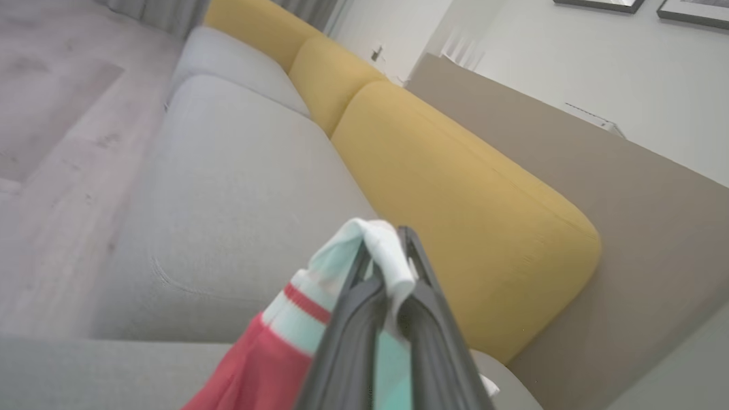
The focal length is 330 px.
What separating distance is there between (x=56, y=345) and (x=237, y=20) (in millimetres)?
2557

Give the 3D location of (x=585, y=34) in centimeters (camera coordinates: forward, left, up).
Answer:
(124.0, -87.5, 68.1)

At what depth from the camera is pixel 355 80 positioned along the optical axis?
5.211 ft

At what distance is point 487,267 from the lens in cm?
70.1

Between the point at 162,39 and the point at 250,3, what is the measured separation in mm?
951

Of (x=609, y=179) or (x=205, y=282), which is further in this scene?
(x=609, y=179)

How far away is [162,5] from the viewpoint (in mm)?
2891

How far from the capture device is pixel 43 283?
0.714 metres

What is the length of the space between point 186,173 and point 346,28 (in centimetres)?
260.7

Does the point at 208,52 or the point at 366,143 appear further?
the point at 208,52

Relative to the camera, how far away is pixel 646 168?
2.472 feet

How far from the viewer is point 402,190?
101.7 cm

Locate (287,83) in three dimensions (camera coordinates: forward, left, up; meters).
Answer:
(1.951, 0.437, 0.700)

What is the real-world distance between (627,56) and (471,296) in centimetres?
106.6

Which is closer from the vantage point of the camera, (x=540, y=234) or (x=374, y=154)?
(x=540, y=234)

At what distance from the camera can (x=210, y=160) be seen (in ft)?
2.428

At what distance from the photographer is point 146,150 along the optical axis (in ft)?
4.349
